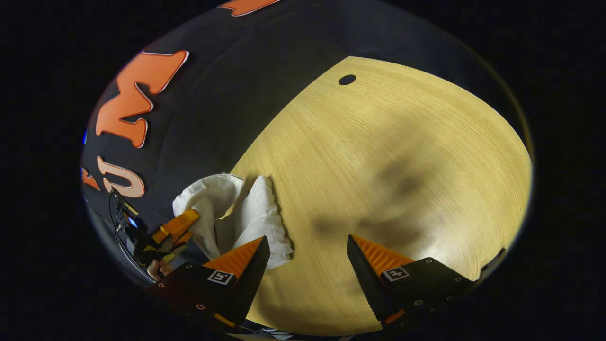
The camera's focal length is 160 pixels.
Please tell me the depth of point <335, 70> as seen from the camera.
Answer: 37.5cm
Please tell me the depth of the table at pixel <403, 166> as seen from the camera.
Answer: 18.8cm
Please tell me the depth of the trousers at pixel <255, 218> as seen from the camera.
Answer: 30.4cm
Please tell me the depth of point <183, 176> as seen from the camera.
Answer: 48.1cm
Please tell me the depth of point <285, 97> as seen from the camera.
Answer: 43.7cm
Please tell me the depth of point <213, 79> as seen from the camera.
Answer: 28.4cm
